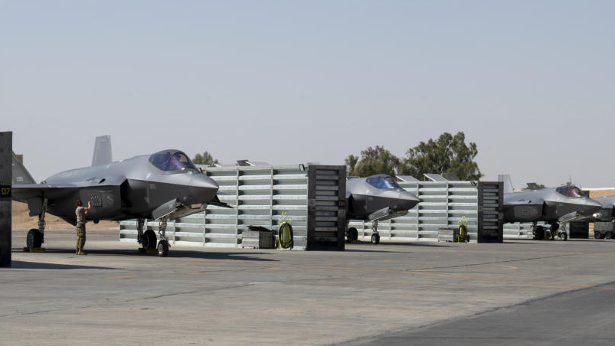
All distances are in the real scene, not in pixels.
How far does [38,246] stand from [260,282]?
1544 cm

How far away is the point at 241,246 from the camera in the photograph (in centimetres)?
3418

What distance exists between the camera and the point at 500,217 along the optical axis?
1800 inches

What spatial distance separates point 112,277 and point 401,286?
19.9ft

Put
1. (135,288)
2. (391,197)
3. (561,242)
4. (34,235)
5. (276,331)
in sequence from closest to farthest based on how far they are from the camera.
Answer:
(276,331) < (135,288) < (34,235) < (391,197) < (561,242)

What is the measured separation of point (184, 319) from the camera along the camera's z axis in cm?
1090

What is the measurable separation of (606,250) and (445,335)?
2826cm

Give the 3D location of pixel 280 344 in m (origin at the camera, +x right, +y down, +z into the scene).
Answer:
(-0.29, 1.87, 9.05)

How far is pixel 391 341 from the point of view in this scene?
9.30 metres

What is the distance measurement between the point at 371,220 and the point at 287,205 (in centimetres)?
862

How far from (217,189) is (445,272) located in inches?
351

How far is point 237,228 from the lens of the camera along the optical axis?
34754 mm

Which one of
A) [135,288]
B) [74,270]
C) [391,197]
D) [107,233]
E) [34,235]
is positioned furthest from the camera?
[107,233]

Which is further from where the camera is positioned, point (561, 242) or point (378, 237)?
point (561, 242)

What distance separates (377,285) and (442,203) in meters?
30.8

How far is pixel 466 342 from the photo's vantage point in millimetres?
9188

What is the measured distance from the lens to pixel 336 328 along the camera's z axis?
1027 centimetres

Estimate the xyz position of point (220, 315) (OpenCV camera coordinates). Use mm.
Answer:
(-1181, 1951, 11352)

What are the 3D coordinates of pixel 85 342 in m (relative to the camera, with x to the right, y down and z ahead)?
(-2.37, 1.81, 8.91)

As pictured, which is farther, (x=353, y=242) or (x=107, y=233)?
(x=107, y=233)

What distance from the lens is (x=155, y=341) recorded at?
9.05 m

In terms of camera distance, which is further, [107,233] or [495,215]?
[107,233]

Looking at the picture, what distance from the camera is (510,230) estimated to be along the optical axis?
56894mm
